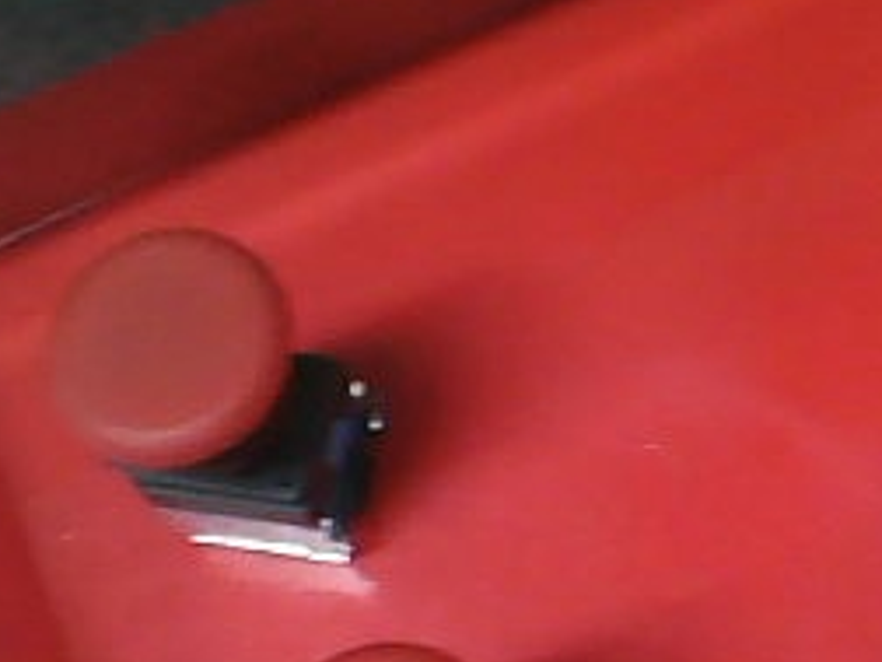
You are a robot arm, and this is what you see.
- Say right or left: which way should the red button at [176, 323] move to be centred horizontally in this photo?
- right
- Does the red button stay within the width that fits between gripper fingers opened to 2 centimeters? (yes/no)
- no
